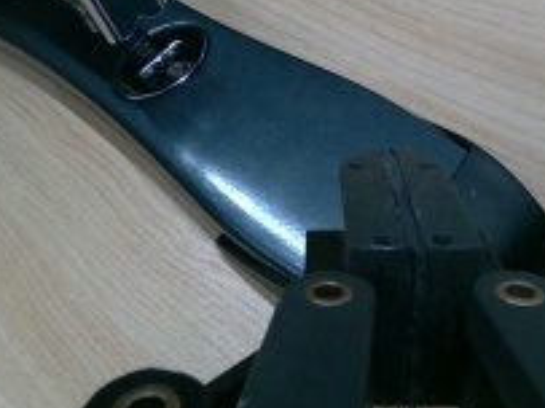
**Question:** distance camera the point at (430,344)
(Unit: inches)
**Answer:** approx. 3.0 in

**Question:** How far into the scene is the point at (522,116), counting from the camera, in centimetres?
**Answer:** approx. 13.7 cm

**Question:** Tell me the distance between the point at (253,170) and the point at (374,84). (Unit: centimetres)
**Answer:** approx. 4.7 cm

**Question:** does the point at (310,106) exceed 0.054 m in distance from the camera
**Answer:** yes

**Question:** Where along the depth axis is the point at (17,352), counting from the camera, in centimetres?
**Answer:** approx. 14.2 cm

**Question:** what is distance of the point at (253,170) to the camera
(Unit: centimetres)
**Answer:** approx. 13.0 cm

